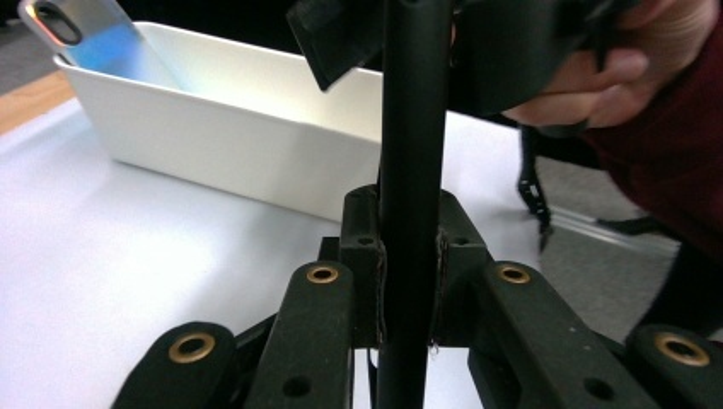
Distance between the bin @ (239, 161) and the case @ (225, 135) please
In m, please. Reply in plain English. roughly 0.023 m
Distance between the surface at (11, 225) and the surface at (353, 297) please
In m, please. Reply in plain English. roughly 0.334 m
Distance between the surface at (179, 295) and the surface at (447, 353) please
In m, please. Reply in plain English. roughly 0.184 m
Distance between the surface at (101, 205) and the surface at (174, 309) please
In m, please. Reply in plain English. roughly 0.124 m
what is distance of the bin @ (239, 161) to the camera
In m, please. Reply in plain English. 0.288 m from the camera.
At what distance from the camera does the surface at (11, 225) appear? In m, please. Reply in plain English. Estimated at 0.276 m.
